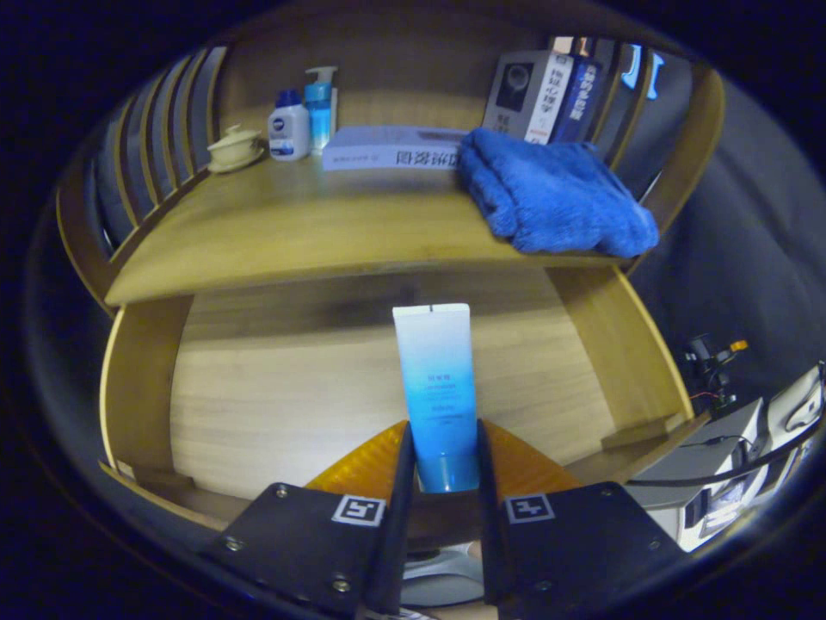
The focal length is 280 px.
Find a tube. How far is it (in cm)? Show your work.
Location: (437, 379)
Edge pixels: (406, 401), (475, 395)
Span in pixels = sqrt((475 - 406)**2 + (401 - 395)**2) = 69 px
True span ~ 3.4 cm
Distance from the camera = focal length * true span / span in pixels = 280 * 3.4 / 69 = 13.8 cm
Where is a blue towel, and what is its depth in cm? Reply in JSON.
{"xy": [552, 194], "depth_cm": 17.2}
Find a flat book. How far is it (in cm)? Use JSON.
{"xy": [394, 148], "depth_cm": 25.1}
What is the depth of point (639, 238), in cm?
19.1
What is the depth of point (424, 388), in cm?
13.0
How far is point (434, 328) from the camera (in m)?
0.129
